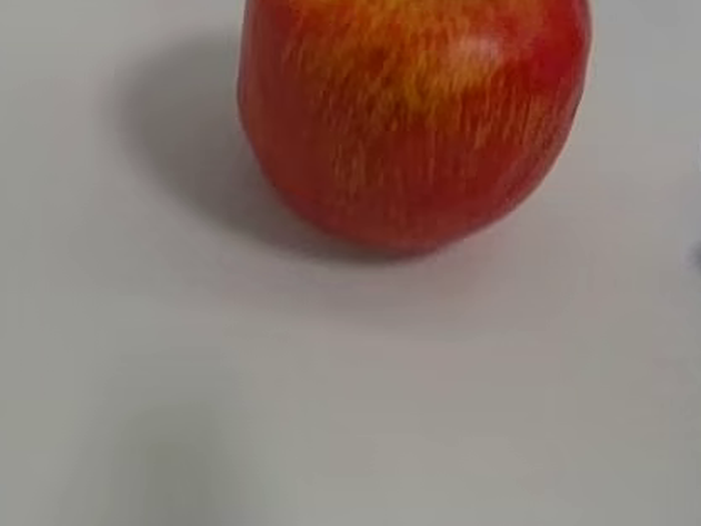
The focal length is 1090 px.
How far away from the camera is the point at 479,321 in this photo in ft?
0.829

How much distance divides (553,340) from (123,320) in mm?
96

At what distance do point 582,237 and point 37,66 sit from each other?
149 millimetres

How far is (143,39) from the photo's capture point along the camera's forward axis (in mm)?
300

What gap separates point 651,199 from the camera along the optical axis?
0.294m

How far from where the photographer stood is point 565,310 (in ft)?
0.856

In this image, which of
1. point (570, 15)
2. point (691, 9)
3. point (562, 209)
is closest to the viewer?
point (570, 15)

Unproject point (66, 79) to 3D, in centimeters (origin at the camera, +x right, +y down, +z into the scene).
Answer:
(-7.7, -4.9, 28.2)

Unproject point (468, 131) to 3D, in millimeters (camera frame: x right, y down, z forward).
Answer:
(23, -26, 218)

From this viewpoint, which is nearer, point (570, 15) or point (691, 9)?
point (570, 15)

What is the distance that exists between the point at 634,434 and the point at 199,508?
3.69 inches

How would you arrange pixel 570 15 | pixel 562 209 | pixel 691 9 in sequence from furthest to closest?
pixel 691 9
pixel 562 209
pixel 570 15

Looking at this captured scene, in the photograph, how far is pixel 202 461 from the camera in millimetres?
213

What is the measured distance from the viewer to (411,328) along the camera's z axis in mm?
247

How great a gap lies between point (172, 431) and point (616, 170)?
5.82 inches

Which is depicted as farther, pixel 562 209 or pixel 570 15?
pixel 562 209

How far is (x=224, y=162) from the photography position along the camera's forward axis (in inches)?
10.71

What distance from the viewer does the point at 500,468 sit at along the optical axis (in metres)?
0.227

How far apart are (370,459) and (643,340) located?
7.6 cm

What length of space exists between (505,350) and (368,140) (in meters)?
0.060

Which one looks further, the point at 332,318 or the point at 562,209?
the point at 562,209

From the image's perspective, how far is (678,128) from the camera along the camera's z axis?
32.0 centimetres

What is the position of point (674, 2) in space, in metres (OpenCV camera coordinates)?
(0.107, -0.087, 0.369)
